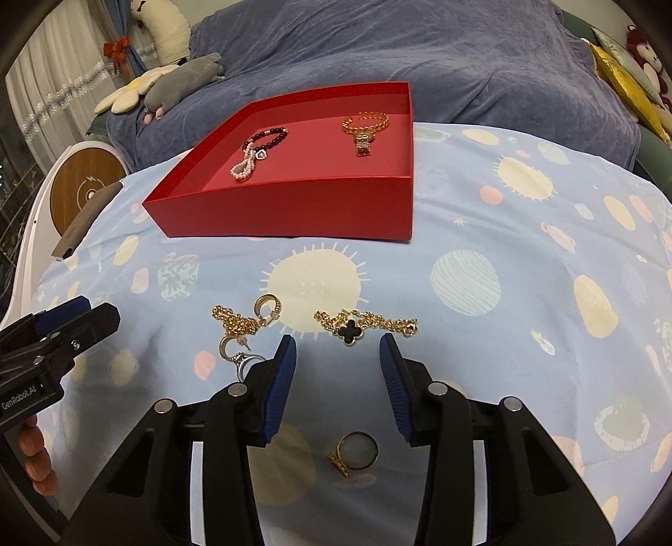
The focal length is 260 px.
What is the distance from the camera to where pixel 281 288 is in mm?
163

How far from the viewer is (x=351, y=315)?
145 mm

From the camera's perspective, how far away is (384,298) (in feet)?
0.48

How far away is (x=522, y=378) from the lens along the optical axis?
103 mm

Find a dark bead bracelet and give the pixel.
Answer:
(271, 136)

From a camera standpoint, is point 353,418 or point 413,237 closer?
point 353,418

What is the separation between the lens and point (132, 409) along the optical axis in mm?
123

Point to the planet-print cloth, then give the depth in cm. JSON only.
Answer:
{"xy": [483, 201], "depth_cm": 17.5}

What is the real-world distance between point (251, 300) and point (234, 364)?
0.04 meters

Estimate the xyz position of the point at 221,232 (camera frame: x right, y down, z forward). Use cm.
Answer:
(-9.7, -3.4, 20.1)

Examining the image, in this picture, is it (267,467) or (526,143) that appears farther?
(526,143)

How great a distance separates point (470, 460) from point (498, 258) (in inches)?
5.40

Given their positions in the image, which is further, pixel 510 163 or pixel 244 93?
pixel 244 93

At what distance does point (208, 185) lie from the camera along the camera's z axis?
0.885 feet

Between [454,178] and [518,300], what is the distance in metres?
0.12

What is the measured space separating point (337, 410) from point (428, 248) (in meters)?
0.11

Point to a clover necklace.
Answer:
[351,329]

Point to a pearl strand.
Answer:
(243, 165)

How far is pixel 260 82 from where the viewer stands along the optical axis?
2.206ft

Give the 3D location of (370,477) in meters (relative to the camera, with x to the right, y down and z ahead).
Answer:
(0.016, 0.095, 0.092)

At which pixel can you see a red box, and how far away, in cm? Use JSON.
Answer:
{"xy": [294, 205], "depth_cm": 15.9}

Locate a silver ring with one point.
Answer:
(246, 361)

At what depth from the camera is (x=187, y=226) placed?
0.667 ft
